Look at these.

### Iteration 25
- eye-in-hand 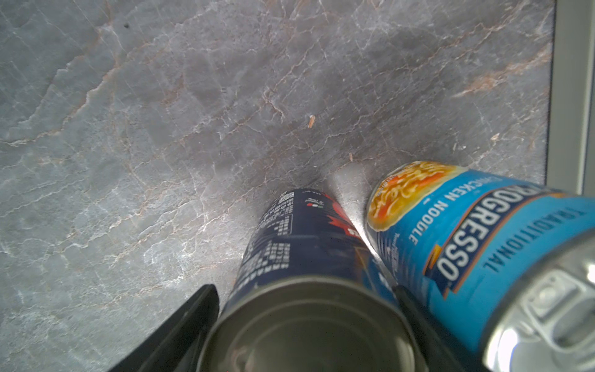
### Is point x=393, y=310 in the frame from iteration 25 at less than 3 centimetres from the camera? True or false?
false

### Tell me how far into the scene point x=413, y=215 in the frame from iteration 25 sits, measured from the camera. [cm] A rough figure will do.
11 centimetres


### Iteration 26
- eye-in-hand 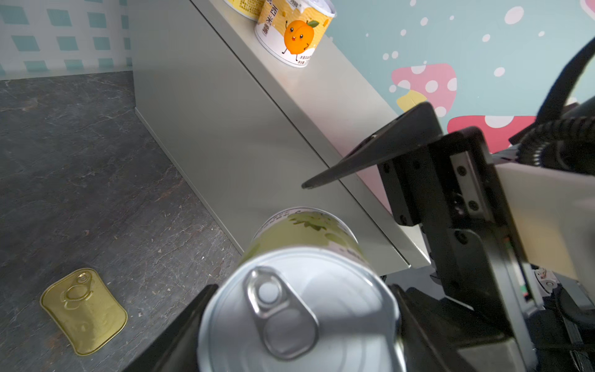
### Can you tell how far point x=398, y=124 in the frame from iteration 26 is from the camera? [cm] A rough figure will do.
11 centimetres

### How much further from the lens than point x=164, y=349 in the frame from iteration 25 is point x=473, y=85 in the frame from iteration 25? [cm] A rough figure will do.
9 centimetres

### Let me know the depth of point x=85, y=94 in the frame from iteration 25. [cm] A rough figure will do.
15 centimetres

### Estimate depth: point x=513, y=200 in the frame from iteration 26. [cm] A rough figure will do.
11 centimetres

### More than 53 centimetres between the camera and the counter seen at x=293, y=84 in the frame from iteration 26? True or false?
false

